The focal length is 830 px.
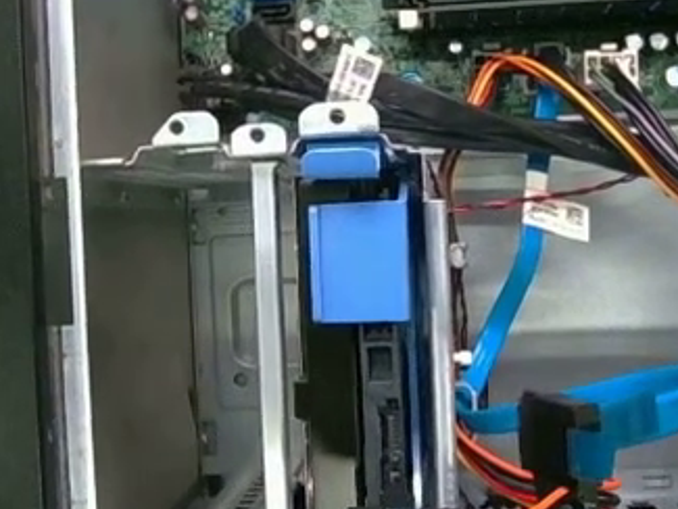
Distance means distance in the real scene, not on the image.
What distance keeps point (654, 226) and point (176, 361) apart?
194mm

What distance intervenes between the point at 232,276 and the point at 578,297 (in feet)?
0.462

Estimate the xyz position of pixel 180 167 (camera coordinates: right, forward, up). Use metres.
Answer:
(-0.038, 0.201, 0.021)

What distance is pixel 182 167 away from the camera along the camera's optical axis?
20.1 cm

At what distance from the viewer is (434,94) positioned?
248mm

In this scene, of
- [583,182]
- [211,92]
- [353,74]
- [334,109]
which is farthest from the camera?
[583,182]

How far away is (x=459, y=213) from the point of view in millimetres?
335

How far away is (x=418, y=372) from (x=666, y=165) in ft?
0.389

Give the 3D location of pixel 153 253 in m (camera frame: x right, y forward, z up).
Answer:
(-0.066, 0.295, 0.001)

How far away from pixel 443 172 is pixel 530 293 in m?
0.091

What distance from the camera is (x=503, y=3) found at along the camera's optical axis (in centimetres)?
29.7

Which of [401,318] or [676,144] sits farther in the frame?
[676,144]

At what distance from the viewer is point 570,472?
18.4 cm

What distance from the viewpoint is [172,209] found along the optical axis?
0.322m

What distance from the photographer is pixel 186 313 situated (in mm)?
338

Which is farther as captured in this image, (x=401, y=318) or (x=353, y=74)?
(x=353, y=74)

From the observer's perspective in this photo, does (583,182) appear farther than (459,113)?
Yes

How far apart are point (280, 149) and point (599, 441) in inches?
3.75

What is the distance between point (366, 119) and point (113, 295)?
0.110 m

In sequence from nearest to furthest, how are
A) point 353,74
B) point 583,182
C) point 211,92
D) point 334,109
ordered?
1. point 334,109
2. point 353,74
3. point 211,92
4. point 583,182

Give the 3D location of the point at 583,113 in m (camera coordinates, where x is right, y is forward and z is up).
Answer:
(0.079, 0.264, 0.045)

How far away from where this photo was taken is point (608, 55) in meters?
0.287

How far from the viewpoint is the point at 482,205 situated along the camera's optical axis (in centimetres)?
33.3
